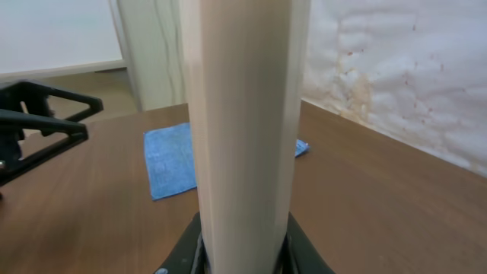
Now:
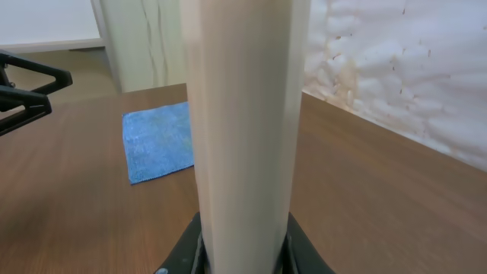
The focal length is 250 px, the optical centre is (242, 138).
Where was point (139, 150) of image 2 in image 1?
[160, 167]
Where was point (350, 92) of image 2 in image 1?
[364, 106]
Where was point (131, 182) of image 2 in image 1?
[153, 198]
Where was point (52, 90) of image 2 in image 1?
[86, 115]
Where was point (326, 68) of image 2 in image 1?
[339, 83]
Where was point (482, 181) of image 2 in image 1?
out of view
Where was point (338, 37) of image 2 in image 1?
[350, 53]
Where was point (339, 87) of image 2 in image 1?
[353, 101]
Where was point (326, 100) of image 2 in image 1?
[340, 114]
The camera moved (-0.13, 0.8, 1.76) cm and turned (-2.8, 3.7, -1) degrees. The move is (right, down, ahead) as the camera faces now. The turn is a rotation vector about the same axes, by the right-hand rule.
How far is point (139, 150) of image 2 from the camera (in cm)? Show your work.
Match in image 1: (160, 167)
Lens distortion: small
Corrected for the turn = (160, 167) rotated by (2.8, -3.7, 1) degrees = (142, 154)
Disparity in y = 154 - 150 = 4 px, too small to triangulate
Depth ≈ 46.3 cm
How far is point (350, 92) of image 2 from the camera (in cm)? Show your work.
Match in image 1: (364, 106)
Lens distortion: small
Corrected for the turn = (364, 106) rotated by (2.8, -3.7, 1) degrees = (346, 97)
Disparity in y = 97 - 92 = 5 px, too small to triangulate
Depth ≈ 57.1 cm
